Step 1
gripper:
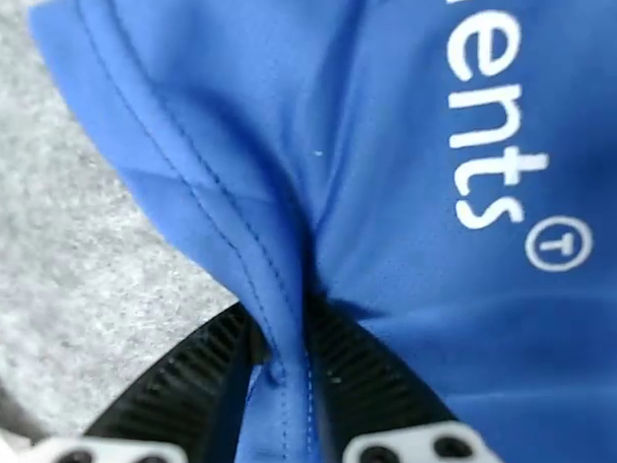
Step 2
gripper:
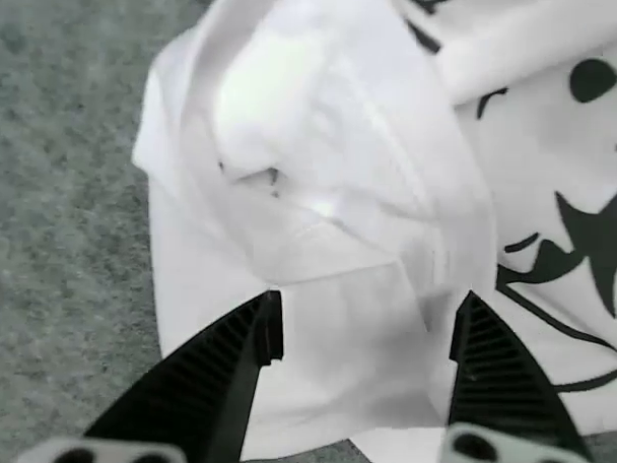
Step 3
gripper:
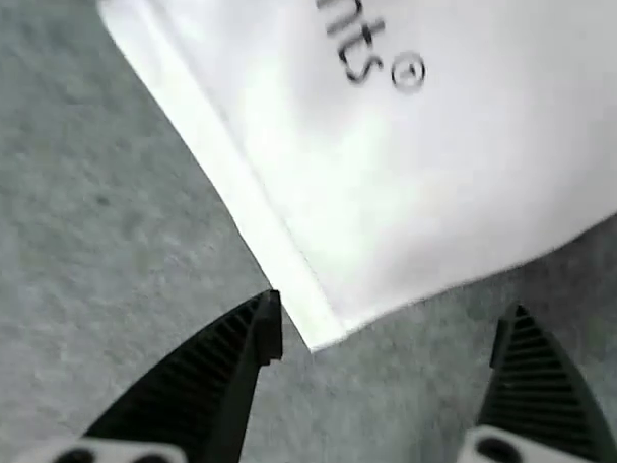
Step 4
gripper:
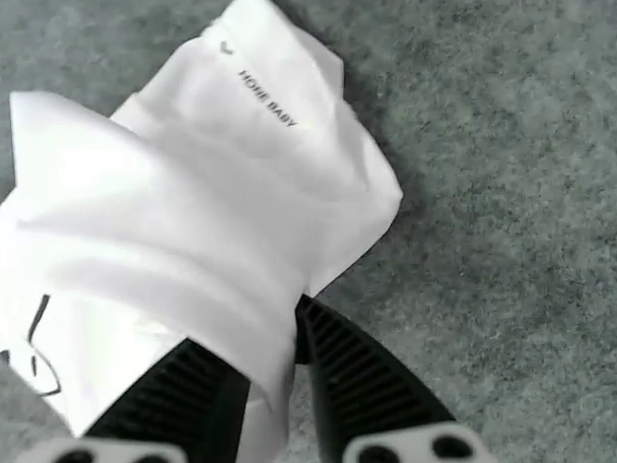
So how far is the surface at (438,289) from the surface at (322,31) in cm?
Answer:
11.7 cm
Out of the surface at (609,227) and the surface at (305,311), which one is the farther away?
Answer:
The surface at (609,227)
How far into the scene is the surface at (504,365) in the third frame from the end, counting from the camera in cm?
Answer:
9.6 cm
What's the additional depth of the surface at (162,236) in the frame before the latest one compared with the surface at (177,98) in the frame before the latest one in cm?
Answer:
2.6 cm
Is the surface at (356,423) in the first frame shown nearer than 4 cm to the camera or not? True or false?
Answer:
False
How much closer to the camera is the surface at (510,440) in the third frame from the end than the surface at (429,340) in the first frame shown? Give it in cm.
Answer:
3.3 cm
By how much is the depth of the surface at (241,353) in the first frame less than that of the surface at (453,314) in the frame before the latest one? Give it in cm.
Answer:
10.9 cm
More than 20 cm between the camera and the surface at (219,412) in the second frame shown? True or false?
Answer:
False
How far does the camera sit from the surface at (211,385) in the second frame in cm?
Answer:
9.4 cm
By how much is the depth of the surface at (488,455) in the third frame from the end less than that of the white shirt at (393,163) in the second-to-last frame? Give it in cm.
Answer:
10.2 cm
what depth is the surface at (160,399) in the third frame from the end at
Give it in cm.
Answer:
8.8 cm
